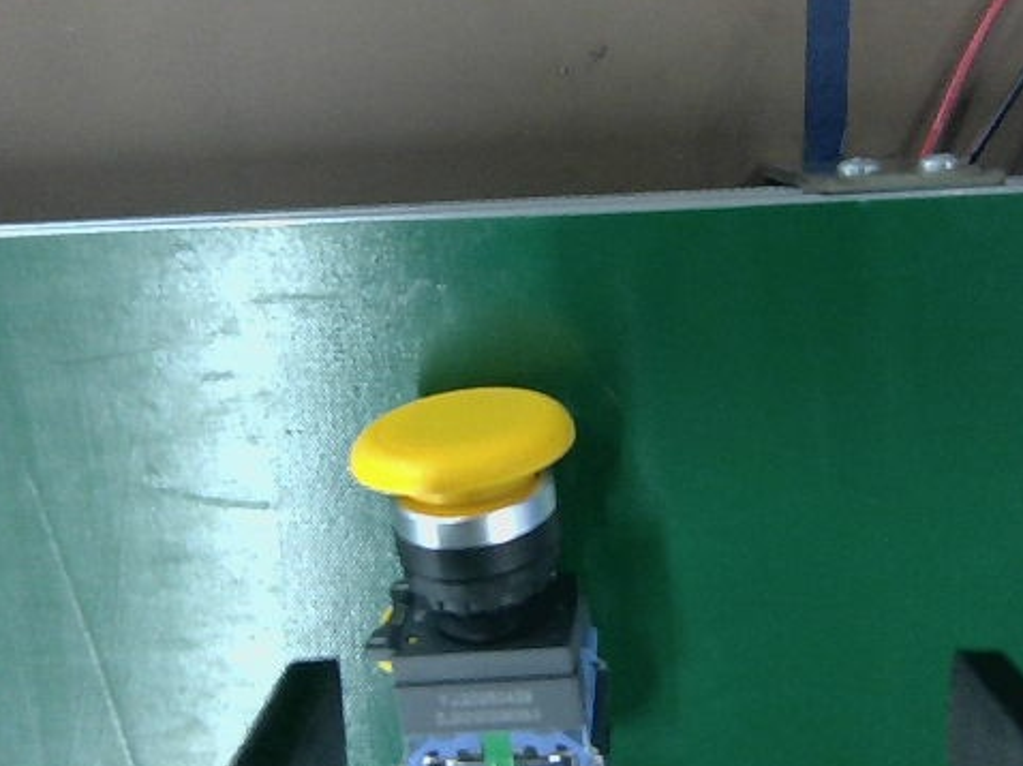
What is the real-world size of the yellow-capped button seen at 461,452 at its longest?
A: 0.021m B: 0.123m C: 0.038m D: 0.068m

C: 0.038m

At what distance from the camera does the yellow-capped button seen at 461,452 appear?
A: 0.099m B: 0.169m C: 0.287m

B: 0.169m

